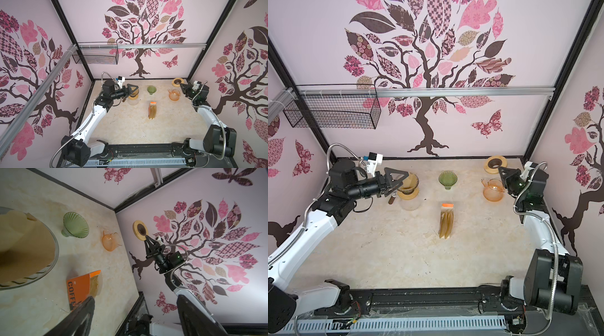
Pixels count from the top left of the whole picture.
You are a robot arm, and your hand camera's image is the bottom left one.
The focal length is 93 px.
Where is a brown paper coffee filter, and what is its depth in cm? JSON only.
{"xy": [26, 250], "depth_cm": 16.7}
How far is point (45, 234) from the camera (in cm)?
17.0
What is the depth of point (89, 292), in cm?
29.5
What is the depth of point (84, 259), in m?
0.42
